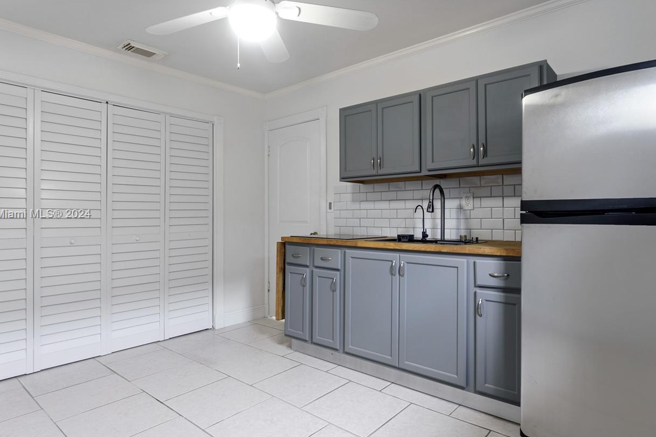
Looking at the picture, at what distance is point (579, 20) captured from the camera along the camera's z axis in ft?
7.98

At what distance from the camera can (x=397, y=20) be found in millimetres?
2819

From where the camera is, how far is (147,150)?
379 cm

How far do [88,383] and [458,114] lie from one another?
128 inches

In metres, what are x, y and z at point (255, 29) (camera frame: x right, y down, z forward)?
(-0.38, -1.00, 2.06)

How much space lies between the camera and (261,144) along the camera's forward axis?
15.4 feet

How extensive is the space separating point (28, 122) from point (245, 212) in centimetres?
208

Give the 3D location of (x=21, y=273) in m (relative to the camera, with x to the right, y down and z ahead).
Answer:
(-2.32, 0.42, 3.09)

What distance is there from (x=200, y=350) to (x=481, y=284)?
8.42ft

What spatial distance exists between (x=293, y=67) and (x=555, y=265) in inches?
119

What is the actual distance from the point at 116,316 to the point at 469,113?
3420 mm

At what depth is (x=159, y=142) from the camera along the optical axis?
3.86 m

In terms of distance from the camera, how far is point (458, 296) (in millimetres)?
2338

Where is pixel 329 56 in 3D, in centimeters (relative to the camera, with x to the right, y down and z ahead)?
(3, -148, 351)

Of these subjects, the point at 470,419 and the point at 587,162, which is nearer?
the point at 587,162

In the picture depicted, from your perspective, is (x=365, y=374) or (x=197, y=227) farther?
(x=197, y=227)

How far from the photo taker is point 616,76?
1568 mm

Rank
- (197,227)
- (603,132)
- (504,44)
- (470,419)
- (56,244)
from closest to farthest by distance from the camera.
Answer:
1. (603,132)
2. (470,419)
3. (504,44)
4. (56,244)
5. (197,227)

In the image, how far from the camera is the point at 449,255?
2.40 metres

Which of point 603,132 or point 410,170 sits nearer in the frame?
point 603,132

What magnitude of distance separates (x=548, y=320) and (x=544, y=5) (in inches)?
83.2

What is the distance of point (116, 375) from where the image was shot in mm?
3033

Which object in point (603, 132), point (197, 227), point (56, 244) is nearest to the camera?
point (603, 132)
